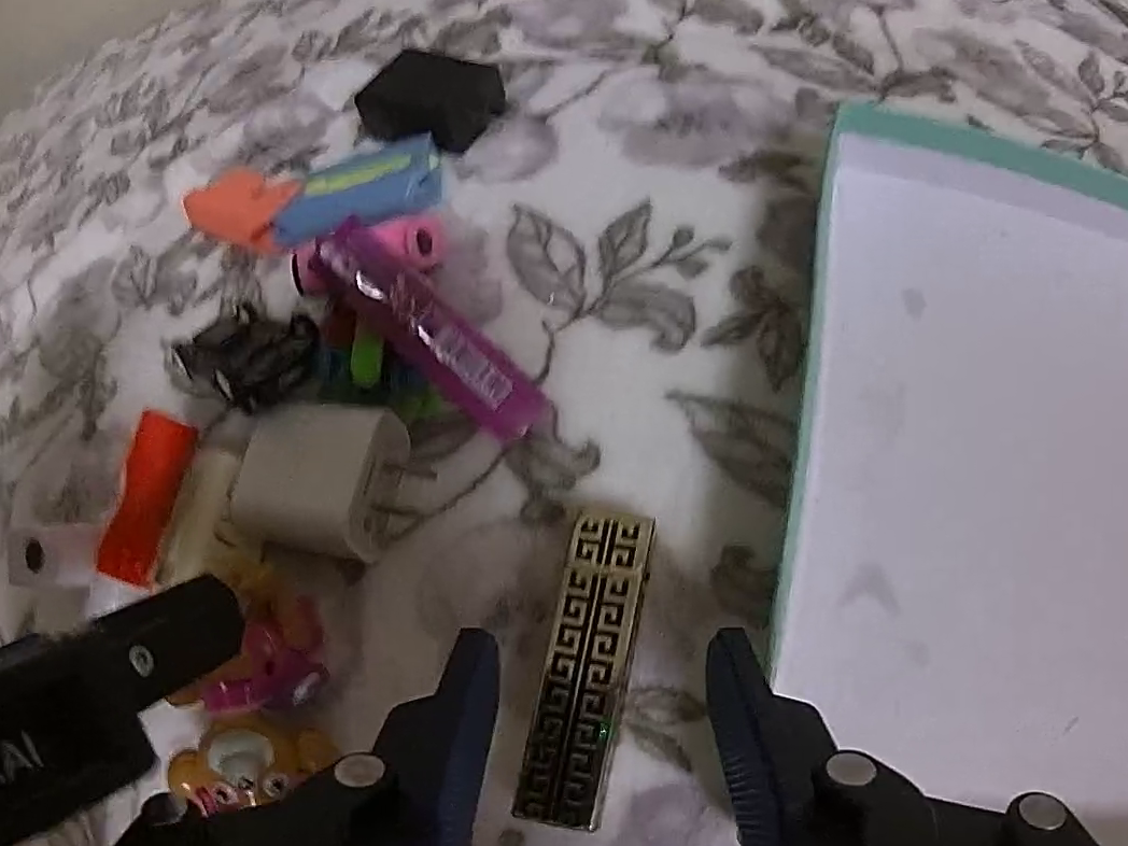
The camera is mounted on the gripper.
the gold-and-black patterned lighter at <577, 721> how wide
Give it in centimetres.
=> 2.0 centimetres wide.
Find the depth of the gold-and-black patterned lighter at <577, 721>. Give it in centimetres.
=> Maybe 15.0 centimetres.
